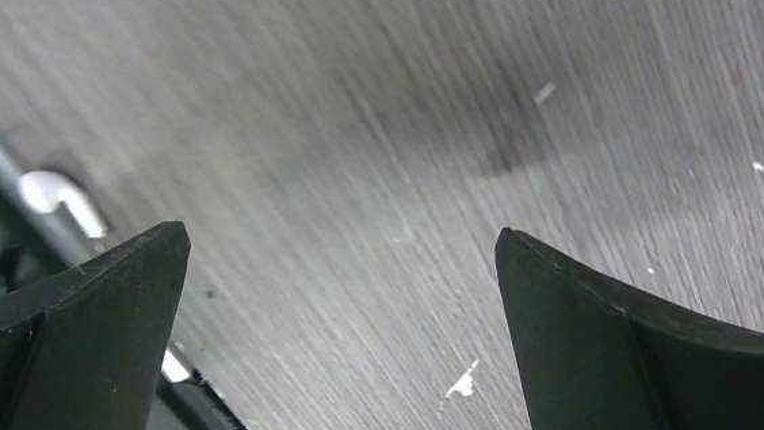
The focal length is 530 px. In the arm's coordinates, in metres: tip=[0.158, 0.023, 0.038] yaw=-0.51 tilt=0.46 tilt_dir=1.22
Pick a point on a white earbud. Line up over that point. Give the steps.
White earbud: at (44, 189)
Where the gripper would land: (347, 188)
Error right in the picture ≈ -0.105 m
Error up in the picture ≈ -0.004 m
Picture right, in the arm's axes = (cos(yaw), sin(yaw)) = (cos(-0.51), sin(-0.51)) = (0.873, -0.488)
Picture up, in the arm's axes = (-sin(yaw), cos(yaw)) = (0.488, 0.873)
Move = error right × picture right + error up × picture up = -0.105 × (0.873, -0.488) + (-0.004) × (0.488, 0.873) = (-0.094, 0.048) m
Goal = tip + move = (0.158, 0.023) + (-0.094, 0.048) = (0.064, 0.071) m
Distance to move = √((-0.094)² + 0.048²) = 0.106 m
Lined up before the move (within 0.02 m)? 0.106 ≥ 0.02, so no
